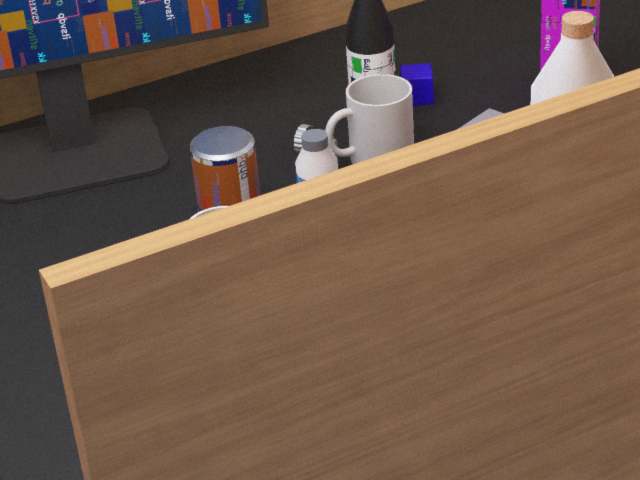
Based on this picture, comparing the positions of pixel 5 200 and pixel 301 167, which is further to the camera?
pixel 5 200

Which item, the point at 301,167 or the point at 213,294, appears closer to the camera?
the point at 213,294

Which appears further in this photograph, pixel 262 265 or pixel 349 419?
pixel 349 419

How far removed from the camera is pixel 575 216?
94.5cm

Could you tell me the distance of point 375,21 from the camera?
1797 millimetres

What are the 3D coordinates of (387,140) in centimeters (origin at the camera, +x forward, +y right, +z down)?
(177.7, 8.2, -12.0)

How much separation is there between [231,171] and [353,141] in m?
0.205

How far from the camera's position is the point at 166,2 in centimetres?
180.3

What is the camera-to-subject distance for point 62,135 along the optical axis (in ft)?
6.134

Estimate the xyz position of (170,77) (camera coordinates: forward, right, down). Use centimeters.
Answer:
(204.9, -20.8, -22.6)

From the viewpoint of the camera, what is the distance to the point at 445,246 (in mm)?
903

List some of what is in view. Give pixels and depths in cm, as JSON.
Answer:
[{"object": "mug", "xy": [375, 117], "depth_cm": 175.9}]

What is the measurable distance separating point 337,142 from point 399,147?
86 mm

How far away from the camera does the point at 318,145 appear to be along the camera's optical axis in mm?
1655

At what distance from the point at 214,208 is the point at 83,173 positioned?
0.992ft

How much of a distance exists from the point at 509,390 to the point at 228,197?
732 millimetres

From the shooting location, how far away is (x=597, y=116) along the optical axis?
91.1cm

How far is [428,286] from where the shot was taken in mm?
913
